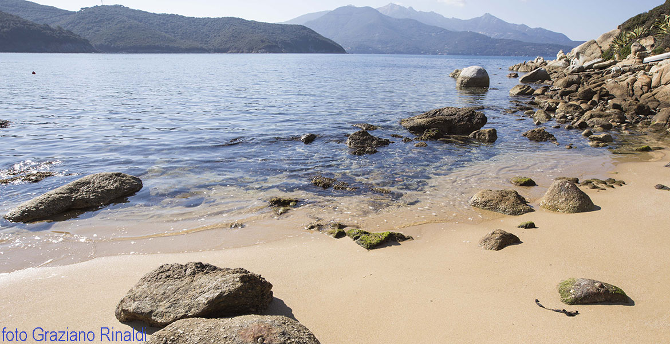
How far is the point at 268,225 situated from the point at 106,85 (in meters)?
32.8

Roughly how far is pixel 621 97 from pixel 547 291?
73.8 feet

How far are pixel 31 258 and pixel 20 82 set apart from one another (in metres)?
36.8

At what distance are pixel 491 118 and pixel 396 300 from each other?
1719 cm

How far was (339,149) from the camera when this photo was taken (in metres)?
12.8

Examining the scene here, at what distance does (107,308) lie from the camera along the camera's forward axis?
428 cm

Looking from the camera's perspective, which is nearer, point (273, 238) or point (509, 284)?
point (509, 284)

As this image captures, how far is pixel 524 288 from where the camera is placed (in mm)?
4645

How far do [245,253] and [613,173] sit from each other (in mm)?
9693

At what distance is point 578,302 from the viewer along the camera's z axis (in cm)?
422

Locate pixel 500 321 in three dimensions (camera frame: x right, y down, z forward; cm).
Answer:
(171, 154, 397)

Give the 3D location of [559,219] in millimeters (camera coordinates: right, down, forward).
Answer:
(3980, 849, 6844)

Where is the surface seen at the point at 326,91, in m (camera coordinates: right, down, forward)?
(-0.67, -6.47, 31.00)

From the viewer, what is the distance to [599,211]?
7.14 m

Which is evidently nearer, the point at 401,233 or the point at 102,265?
the point at 102,265

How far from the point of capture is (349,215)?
24.3 ft

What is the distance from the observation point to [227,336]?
2.99m

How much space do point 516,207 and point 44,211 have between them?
8.89m

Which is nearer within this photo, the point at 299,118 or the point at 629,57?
the point at 299,118

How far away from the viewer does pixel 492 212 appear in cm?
746

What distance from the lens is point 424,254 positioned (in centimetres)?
575

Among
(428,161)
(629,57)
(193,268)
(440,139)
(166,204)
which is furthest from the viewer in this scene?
(629,57)

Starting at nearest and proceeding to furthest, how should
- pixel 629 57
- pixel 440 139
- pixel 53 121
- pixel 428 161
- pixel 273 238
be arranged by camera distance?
pixel 273 238 → pixel 428 161 → pixel 440 139 → pixel 53 121 → pixel 629 57
